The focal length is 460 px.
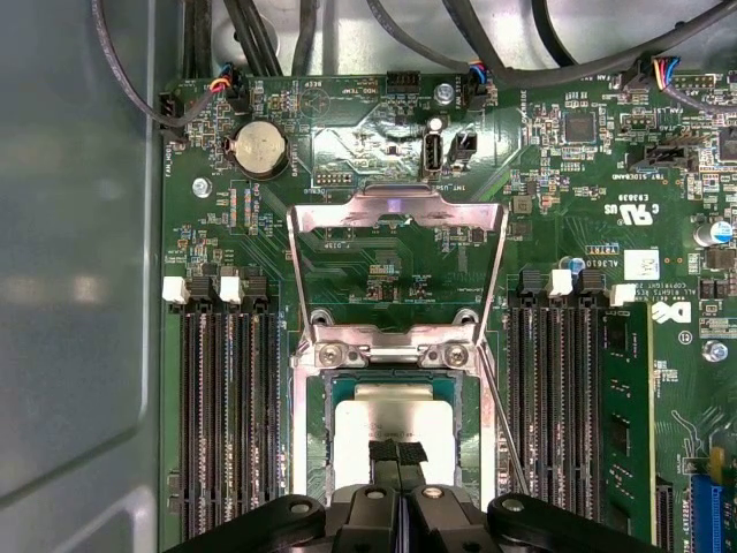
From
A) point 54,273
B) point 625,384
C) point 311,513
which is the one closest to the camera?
point 311,513

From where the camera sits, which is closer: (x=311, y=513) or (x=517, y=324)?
(x=311, y=513)

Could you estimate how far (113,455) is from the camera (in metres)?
0.15

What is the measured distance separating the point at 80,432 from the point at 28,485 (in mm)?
21

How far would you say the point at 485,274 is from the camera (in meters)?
0.17

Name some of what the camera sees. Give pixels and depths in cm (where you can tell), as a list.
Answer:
- green module (624, 416): 15.1 cm
- cpu cover (397, 212)

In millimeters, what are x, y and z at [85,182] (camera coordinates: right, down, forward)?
(-86, -30, 137)

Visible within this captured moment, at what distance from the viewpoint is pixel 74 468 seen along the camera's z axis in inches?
5.16

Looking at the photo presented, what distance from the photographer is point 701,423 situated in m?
0.17

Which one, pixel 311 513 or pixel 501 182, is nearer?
pixel 311 513

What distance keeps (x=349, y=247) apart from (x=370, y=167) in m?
0.03

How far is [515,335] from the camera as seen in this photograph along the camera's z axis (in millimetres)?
170

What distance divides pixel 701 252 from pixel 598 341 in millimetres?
54

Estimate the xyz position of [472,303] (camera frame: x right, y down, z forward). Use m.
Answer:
(0.040, 0.008, 0.173)

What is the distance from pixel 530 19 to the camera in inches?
7.41

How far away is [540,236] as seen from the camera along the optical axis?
17.3 centimetres

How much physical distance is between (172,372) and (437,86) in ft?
0.49

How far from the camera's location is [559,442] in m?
0.17
